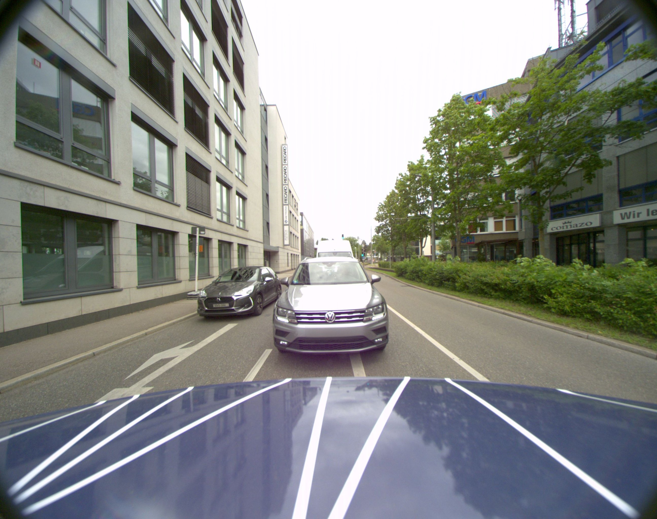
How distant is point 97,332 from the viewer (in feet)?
18.7

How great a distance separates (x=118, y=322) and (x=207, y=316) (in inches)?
105

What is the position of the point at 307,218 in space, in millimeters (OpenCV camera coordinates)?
(-6189, -12142, 64826)

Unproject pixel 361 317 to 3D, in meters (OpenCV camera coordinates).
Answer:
(0.45, 0.77, 3.22)

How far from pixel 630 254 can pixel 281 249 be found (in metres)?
29.0

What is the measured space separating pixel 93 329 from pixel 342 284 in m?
6.45

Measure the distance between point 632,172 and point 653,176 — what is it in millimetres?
869

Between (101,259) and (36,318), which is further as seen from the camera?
(101,259)

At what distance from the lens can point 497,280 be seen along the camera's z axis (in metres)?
7.71

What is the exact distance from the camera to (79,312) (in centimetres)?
560

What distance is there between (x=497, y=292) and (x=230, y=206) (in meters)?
14.6

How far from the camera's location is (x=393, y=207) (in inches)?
1336

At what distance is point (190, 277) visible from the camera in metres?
10.4

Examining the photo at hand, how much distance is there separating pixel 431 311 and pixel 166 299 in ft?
31.1

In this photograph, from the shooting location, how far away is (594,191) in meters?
13.4

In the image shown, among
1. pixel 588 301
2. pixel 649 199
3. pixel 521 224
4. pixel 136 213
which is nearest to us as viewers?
pixel 588 301

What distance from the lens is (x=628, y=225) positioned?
38.7 ft

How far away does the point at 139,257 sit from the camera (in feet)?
24.8

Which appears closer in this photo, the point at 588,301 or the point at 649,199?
the point at 588,301

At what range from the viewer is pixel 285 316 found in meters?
3.33

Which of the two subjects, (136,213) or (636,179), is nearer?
(136,213)

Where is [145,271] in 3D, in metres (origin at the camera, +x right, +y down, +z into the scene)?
(-6.29, 0.33, 7.86)

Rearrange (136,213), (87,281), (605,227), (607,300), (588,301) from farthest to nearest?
(605,227) → (136,213) → (87,281) → (588,301) → (607,300)
